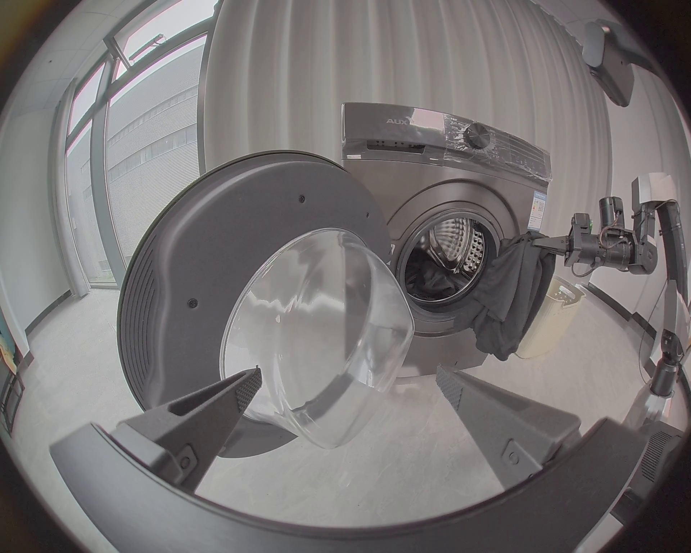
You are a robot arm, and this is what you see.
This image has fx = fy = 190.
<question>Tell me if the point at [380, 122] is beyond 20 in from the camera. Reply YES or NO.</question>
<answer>NO</answer>
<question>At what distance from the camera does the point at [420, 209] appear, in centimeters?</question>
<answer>39 cm</answer>
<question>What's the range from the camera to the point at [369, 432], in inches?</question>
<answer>19 in</answer>
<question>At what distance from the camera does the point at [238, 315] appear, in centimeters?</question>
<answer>14 cm</answer>
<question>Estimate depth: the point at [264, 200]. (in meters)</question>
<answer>0.14 m</answer>
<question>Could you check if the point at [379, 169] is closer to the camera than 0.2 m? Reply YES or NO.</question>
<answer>NO</answer>
